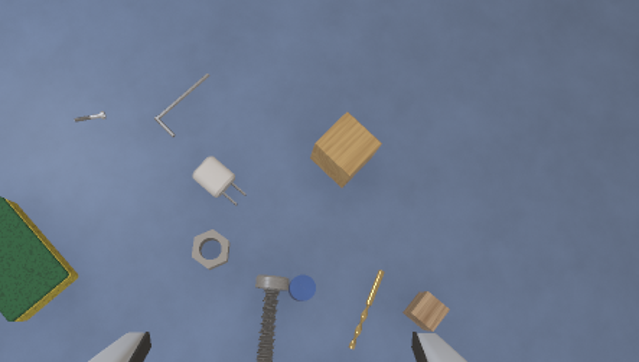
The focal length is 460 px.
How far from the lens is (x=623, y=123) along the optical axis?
0.52 meters

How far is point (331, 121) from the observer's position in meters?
0.48

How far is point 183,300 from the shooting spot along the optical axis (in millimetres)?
413

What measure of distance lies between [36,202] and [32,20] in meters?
0.19

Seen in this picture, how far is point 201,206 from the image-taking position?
0.44 meters

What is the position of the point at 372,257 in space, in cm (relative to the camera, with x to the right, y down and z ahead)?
(5.1, 7.7, 44.7)

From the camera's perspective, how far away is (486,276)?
457 millimetres

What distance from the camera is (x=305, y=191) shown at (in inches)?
18.00

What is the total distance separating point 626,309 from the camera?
1.527ft

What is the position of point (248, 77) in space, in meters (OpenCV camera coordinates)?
(-0.074, -0.102, 0.483)

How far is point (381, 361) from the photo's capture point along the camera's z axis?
0.42m
